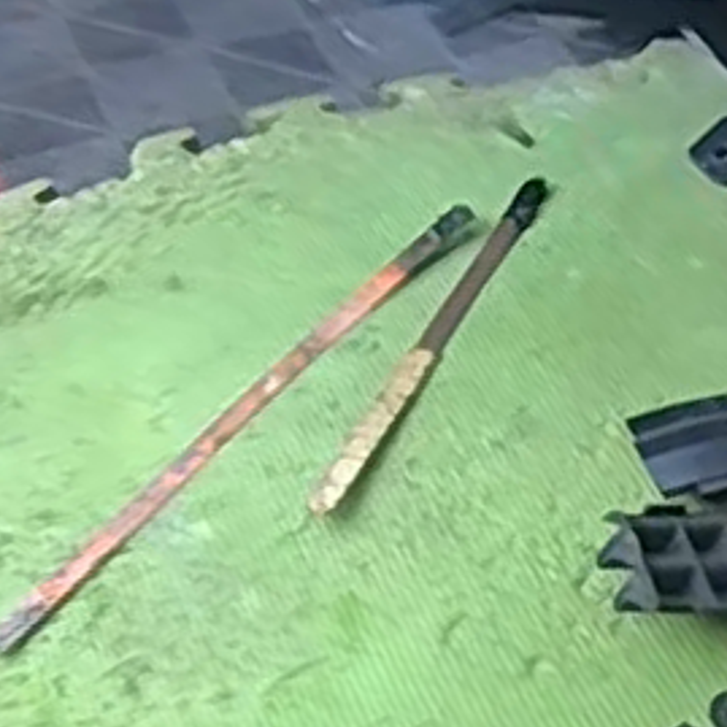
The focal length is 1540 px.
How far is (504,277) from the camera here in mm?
760

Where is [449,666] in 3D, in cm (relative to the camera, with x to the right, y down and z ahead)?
(3.5, 12.4, 62.7)

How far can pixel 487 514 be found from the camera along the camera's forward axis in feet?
2.20

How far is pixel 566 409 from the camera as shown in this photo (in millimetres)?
699

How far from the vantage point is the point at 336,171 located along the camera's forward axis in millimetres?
833

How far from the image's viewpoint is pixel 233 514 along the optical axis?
0.69m

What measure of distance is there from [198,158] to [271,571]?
275 mm

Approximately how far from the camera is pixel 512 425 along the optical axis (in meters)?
0.70

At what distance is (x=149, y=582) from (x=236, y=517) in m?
0.05

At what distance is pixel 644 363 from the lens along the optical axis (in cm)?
71.1

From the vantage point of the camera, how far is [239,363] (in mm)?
742

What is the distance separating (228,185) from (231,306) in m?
0.10

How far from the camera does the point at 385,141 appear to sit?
85.3cm

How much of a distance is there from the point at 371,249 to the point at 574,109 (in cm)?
17.3

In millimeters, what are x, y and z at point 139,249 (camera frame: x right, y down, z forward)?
(-111, -57, 801)

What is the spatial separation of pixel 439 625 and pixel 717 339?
0.20 metres

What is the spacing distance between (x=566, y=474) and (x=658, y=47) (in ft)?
1.18

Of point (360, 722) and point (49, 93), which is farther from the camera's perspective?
point (49, 93)

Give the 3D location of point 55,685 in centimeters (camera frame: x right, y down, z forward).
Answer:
(-12.7, 13.5, 66.2)
